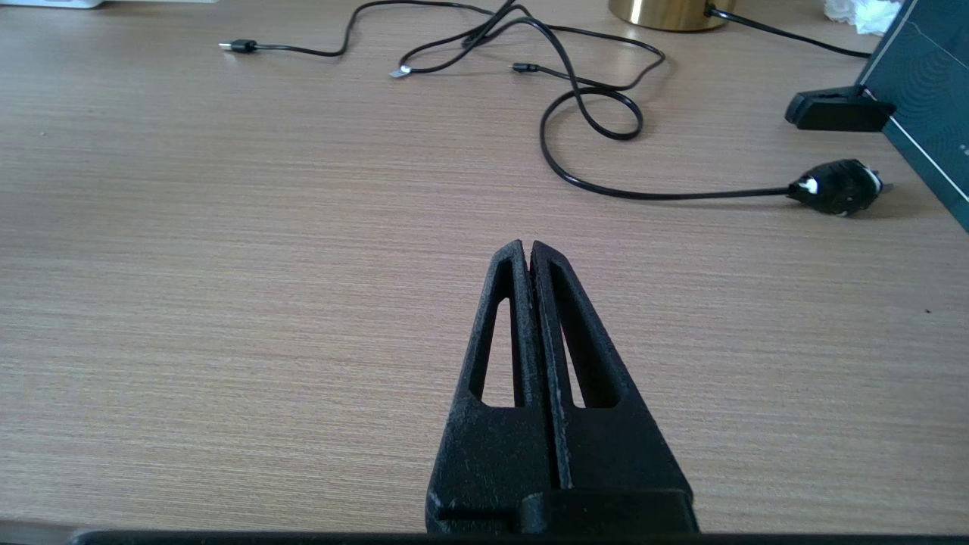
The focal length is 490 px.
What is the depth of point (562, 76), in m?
0.399
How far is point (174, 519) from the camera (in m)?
0.180
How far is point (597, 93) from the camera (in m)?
0.386
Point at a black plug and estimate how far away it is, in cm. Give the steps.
Position in the image: (839, 188)
Opposite edges: (828, 162), (841, 214)
Apparent size = √((841 − 828)² + (214 − 162)²) = 54 px
Physical size ≈ 3.2 cm
Distance = focal length × physical size / apparent size = 490 × 3.2 / 54 = 29.0 cm
